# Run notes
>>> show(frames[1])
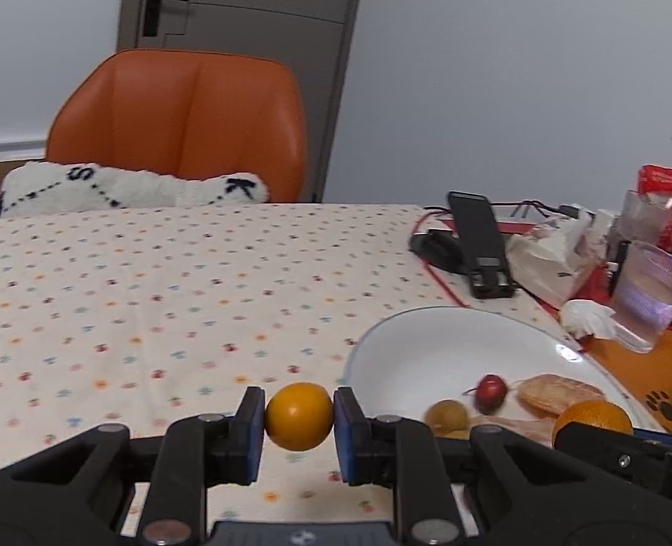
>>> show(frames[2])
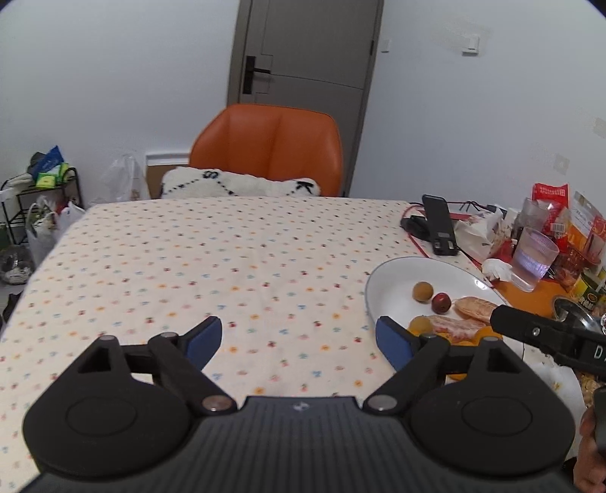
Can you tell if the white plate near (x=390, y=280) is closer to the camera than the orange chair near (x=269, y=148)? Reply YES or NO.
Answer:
YES.
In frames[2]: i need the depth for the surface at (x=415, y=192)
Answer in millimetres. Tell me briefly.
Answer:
Estimated at 1305 millimeters.
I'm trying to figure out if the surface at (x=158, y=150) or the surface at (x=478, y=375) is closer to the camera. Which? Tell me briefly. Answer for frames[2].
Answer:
The surface at (x=478, y=375), I think.
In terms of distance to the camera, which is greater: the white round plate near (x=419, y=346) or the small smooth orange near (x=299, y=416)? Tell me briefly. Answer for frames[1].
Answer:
The white round plate, it's more distant.
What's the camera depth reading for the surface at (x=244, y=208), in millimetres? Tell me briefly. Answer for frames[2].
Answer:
It's 503 millimeters away.
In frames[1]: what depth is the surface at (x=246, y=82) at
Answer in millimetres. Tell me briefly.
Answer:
Looks like 742 millimeters.
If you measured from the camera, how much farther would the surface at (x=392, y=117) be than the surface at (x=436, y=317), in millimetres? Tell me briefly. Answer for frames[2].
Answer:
By about 1119 millimeters.
